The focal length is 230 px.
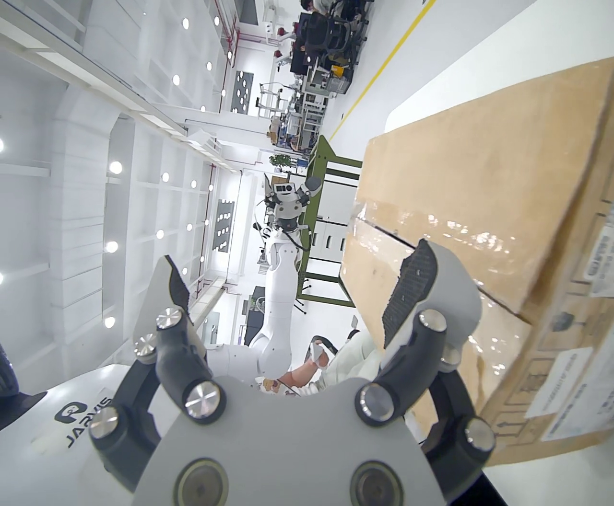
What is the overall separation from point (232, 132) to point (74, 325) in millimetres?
5058

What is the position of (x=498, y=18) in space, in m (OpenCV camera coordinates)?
(1.048, -1.181, 1.023)

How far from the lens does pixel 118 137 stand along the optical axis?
4102 mm

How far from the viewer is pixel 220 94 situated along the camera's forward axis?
6.137 meters

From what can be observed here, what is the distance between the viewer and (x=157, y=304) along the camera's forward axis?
90 millimetres

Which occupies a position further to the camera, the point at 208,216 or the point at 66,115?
the point at 208,216

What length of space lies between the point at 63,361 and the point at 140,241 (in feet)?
8.195

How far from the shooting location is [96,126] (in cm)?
370.4

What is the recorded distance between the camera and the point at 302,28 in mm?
3314

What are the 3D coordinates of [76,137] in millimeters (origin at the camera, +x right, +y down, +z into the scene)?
(-3642, -1733, 3484)

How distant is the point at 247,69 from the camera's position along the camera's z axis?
5.885 meters

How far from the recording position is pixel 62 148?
3344 mm

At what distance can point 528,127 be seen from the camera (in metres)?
0.106

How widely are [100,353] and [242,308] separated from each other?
10.028 ft

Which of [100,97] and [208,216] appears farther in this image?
[208,216]

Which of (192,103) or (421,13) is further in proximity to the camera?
(192,103)

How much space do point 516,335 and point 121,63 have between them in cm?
544.3

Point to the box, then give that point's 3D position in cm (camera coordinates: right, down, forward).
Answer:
(480, 201), at (11.1, -2.6, 13.4)
